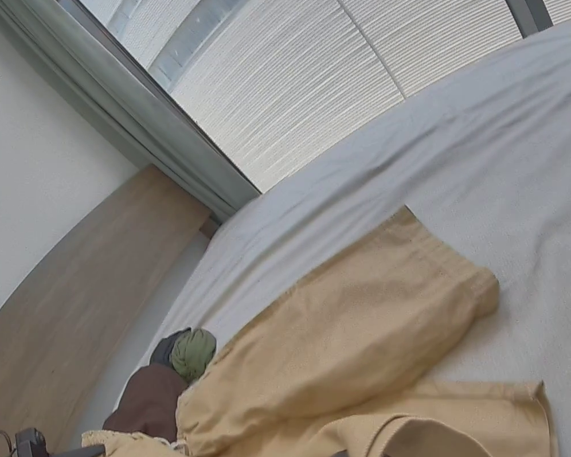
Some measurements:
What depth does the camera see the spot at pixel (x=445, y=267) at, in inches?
10.3 in
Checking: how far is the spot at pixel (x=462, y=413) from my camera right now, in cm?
14.6 cm
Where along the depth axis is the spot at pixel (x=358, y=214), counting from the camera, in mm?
512 mm
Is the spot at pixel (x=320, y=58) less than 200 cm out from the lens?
yes
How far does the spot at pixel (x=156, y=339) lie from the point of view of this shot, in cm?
91.8 cm
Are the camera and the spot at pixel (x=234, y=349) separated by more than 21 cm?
yes
